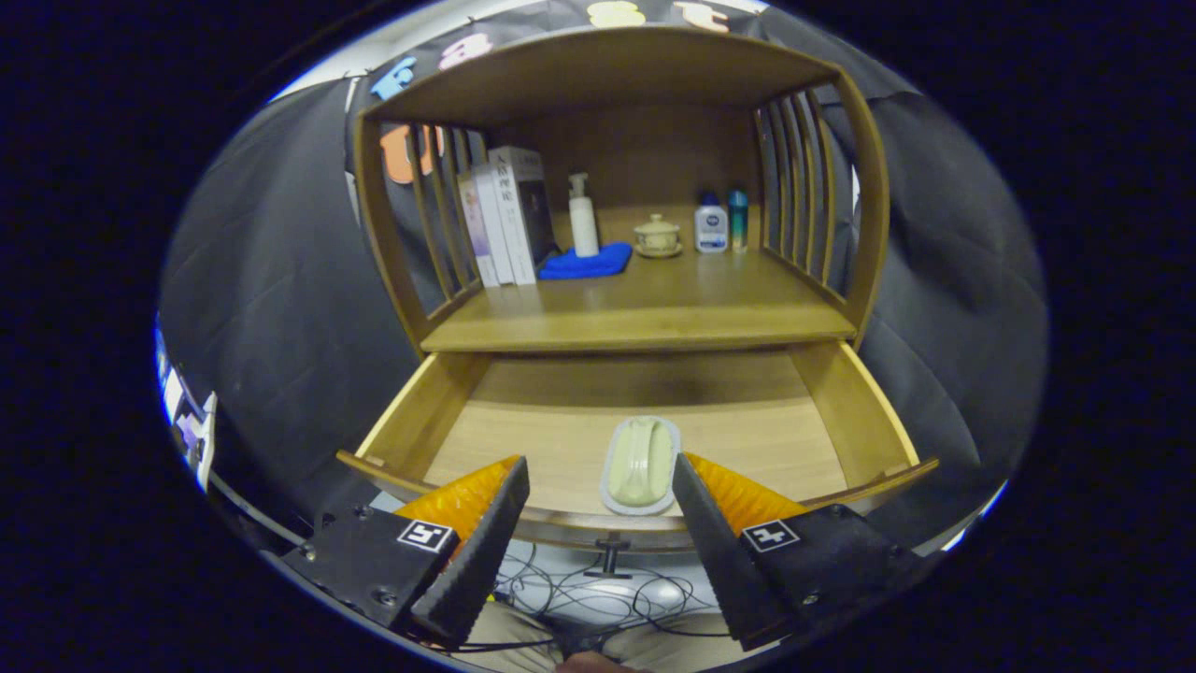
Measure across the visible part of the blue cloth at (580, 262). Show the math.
Actual size ≈ 15.2 cm
Opposite edges: (542, 268), (629, 256)
Size in the image = sqrt((629 - 542)^2 + (268 - 256)^2) = 88 px
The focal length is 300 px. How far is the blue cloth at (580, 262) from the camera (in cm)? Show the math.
Distance from the camera = focal length * actual size / size in the image = 300 * 15.2 / 88 = 51.8 cm
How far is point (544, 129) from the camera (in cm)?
43.4
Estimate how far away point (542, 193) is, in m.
0.50
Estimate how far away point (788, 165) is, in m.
0.32
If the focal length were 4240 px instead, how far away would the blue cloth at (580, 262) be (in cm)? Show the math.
Distance from the camera = focal length * actual size / size in the image = 4240 * 15.2 / 88 = 732.4 cm
